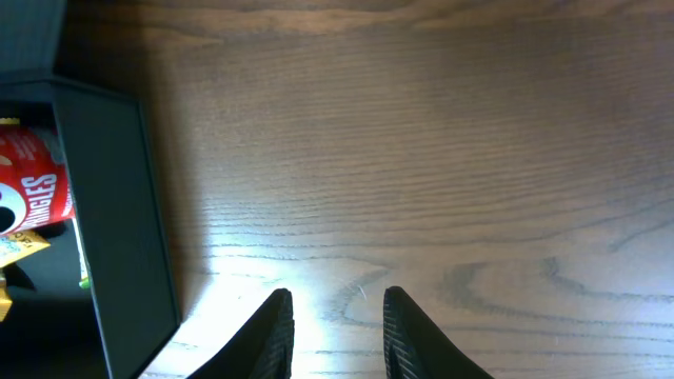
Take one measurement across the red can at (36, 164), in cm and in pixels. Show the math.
Real size ≈ 6.2 cm
Endpoints: (36, 127), (36, 226)
Size in pixels = 226 - 127 = 99 px
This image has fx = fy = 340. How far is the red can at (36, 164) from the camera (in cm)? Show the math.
Depth = focal length * real size / size in pixels = 340 * 6.2 / 99 = 21.3 cm
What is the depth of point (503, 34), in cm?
24.8
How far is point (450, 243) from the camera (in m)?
0.266
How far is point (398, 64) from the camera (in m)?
0.250
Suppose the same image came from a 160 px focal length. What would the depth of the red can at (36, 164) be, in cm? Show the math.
Depth = focal length * real size / size in pixels = 160 * 6.2 / 99 = 10.0 cm
